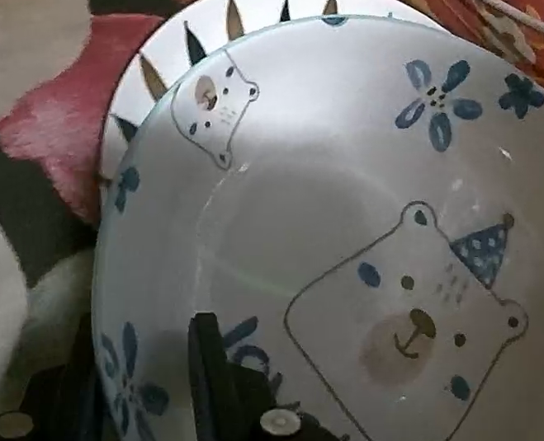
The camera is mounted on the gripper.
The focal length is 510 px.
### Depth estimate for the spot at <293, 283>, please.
14.5 centimeters

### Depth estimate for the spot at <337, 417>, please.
13.3 centimeters

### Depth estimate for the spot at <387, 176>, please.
16.8 centimeters

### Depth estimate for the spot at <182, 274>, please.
13.1 centimeters

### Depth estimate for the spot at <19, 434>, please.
6.9 centimeters

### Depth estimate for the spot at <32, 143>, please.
17.3 centimeters

